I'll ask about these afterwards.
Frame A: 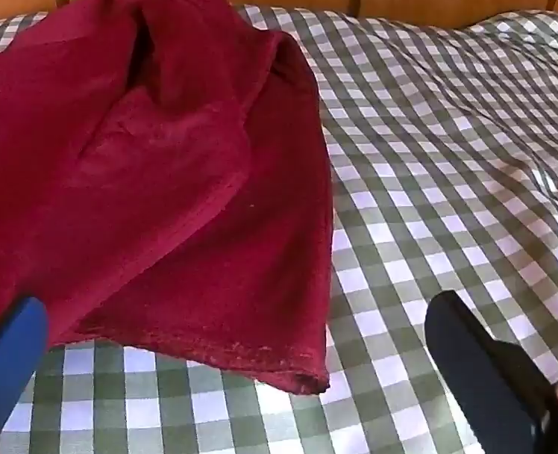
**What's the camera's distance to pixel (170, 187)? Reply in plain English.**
I'd say 23.9 centimeters.

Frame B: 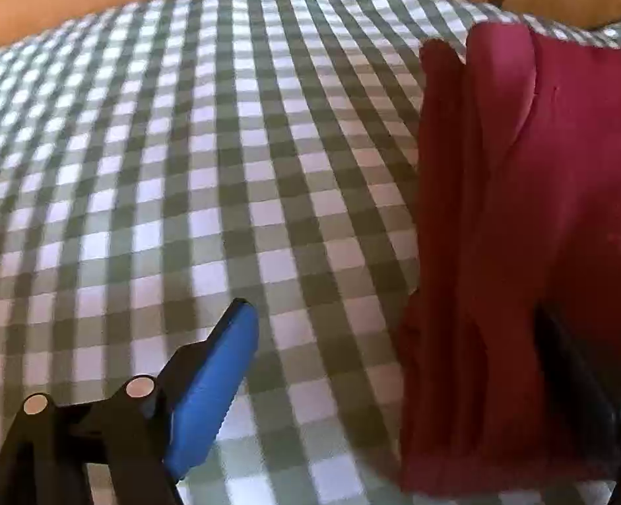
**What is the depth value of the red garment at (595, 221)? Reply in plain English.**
The red garment at (595, 221) sits about 12.3 centimeters away.

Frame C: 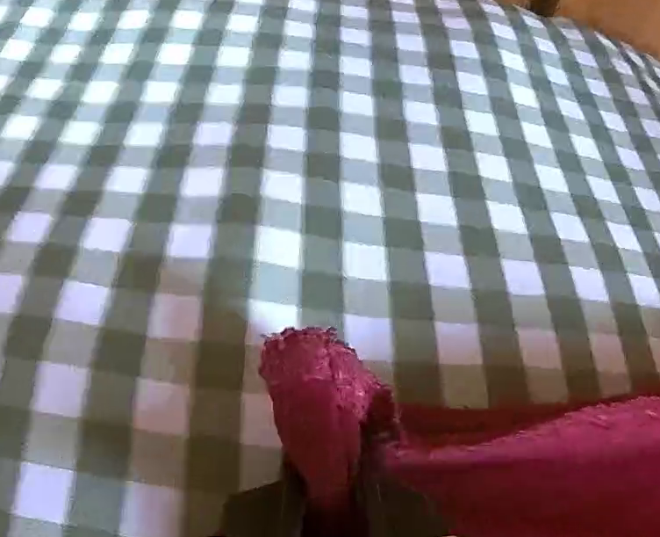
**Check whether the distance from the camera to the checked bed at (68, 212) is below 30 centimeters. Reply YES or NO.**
YES.

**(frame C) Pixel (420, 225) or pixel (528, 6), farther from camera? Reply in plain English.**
Pixel (528, 6), I'd say.

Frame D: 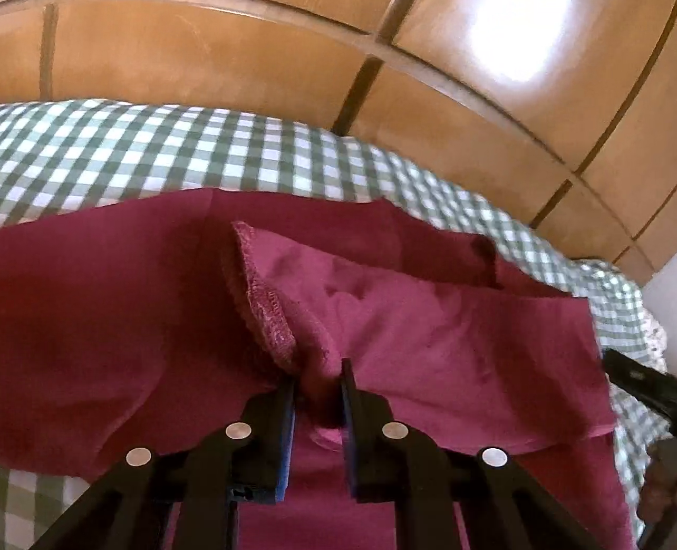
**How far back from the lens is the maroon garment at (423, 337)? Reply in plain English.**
It's about 19.6 centimeters away.

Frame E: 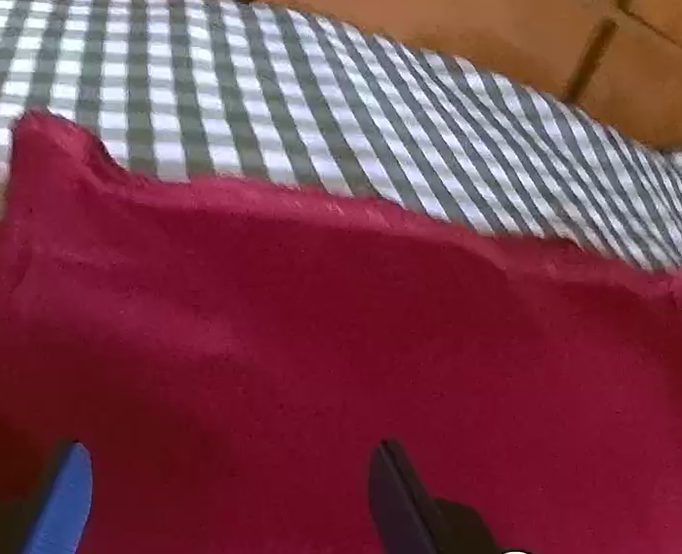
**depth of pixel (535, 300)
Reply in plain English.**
Looks like 28.0 centimeters.

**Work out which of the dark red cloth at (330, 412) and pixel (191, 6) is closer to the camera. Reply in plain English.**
The dark red cloth at (330, 412) is the nearer one.

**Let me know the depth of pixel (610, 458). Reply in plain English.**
Looks like 23.4 centimeters.

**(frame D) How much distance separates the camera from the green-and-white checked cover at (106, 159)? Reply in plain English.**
Approximately 19.9 centimeters.

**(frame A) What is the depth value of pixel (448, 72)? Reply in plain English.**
It's about 48.4 centimeters away.

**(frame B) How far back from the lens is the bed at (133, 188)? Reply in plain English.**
Depth: 20.3 centimeters.

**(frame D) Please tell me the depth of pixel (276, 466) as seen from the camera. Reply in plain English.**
Looks like 6.7 centimeters.

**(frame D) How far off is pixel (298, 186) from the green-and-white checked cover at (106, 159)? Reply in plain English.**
Best guess: 16.3 centimeters.

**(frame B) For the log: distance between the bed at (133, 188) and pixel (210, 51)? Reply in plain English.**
roughly 14.9 centimeters

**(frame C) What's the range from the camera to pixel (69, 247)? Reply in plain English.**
It's roughly 16.4 centimeters from the lens.

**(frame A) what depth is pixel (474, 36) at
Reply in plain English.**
The depth is 56.6 centimeters.

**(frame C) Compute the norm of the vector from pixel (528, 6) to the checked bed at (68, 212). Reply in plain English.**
Looks like 33.7 centimeters.

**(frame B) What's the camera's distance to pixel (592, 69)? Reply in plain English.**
16.5 centimeters, roughly.

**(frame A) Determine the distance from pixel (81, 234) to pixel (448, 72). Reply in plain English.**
About 43.9 centimeters.

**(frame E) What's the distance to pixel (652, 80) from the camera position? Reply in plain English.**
About 66.9 centimeters.

